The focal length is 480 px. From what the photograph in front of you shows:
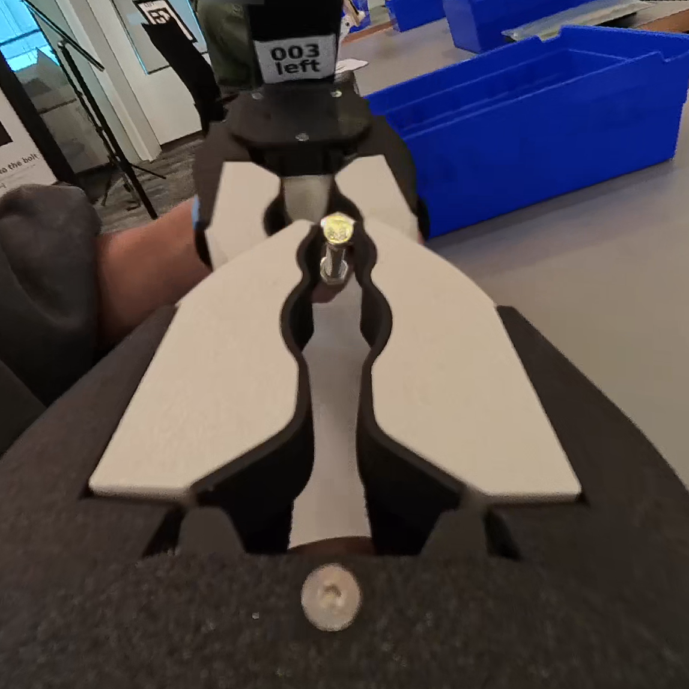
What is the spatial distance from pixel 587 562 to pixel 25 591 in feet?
0.207

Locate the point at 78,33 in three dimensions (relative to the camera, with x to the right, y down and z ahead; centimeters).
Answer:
(-242.1, -282.9, 393.6)

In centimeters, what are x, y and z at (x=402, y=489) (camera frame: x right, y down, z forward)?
(0.8, 2.0, 7.5)

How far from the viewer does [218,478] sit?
0.224 ft

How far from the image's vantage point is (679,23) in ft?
2.234

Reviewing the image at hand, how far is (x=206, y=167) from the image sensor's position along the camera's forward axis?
20.6 cm

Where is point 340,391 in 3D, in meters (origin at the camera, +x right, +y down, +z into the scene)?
(-0.003, 0.027, 0.331)

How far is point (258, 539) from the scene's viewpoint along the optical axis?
0.873 feet

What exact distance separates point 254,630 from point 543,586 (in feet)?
0.097

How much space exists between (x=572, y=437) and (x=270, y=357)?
0.158ft

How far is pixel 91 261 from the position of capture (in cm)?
40.3

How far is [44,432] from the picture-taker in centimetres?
7.3

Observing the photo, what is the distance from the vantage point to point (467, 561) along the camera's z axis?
0.057 meters

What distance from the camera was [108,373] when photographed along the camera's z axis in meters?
0.081

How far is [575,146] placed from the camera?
393 millimetres
